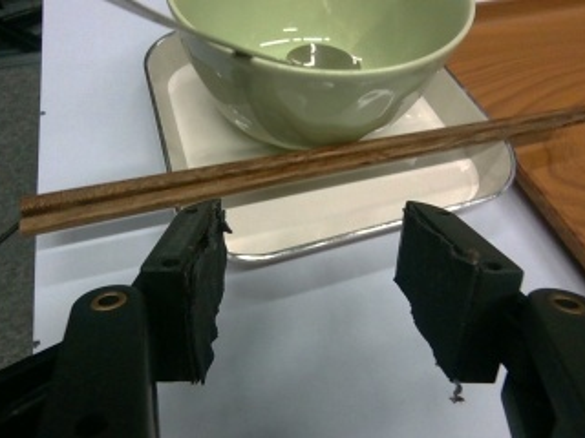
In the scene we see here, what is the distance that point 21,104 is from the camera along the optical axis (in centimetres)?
102.1

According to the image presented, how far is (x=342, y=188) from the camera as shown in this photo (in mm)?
184

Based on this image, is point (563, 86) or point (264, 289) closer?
point (264, 289)

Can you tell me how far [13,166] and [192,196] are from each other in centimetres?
100.0

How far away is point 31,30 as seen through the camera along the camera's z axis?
113.9cm

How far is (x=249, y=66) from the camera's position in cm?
13.0

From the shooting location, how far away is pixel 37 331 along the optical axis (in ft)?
0.458

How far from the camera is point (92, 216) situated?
13.3cm

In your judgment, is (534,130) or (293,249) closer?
(293,249)

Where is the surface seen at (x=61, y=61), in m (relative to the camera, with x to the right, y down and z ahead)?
(-0.134, -0.092, 0.223)

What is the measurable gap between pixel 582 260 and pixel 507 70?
127 millimetres

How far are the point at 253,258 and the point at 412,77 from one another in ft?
0.279

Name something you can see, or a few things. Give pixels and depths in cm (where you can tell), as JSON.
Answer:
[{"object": "small white dish", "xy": [346, 214], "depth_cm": 17.6}, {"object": "green bowl", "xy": [319, 83], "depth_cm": 13.0}, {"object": "metal spoon", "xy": [291, 55]}]

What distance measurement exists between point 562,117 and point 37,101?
1198 millimetres

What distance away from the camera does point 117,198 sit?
13.7cm

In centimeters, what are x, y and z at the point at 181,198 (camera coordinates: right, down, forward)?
(-4.1, -0.8, 14.5)

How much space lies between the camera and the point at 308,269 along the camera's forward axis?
0.533ft

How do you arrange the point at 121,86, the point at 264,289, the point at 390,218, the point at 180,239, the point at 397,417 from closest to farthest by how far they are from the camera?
the point at 180,239
the point at 397,417
the point at 264,289
the point at 390,218
the point at 121,86
